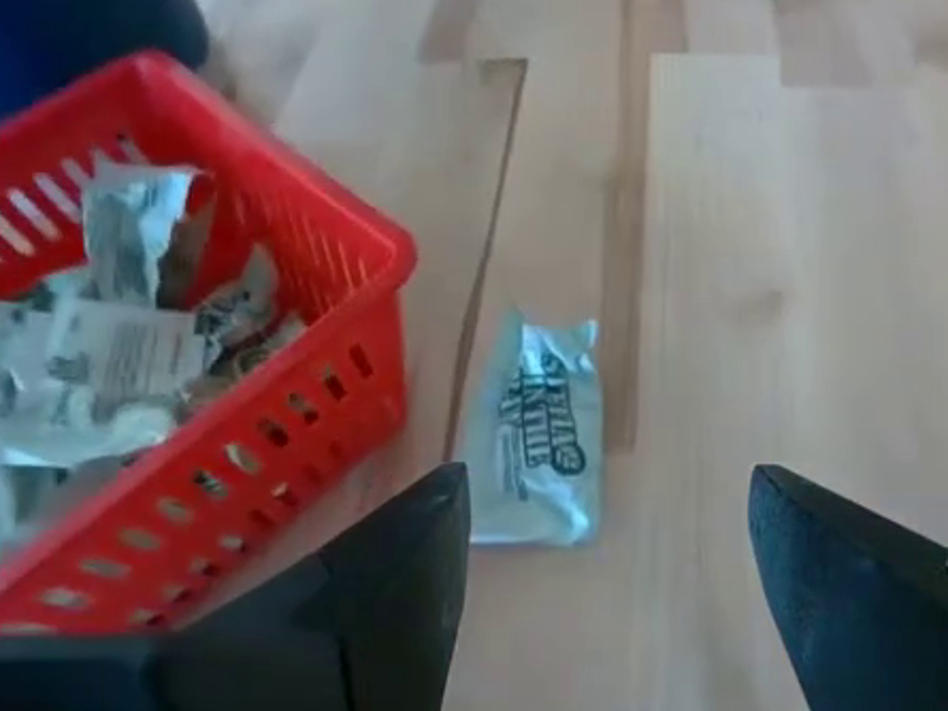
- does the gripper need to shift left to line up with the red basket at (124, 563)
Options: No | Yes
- Yes
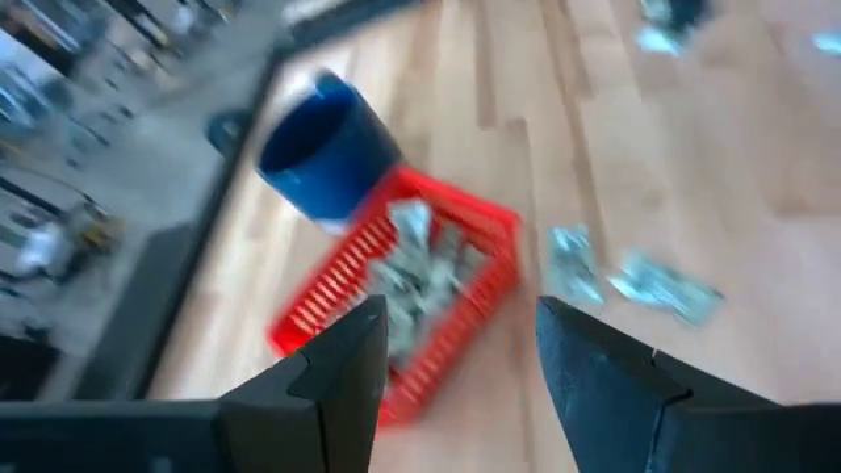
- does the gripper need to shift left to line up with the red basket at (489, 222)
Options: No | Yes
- No
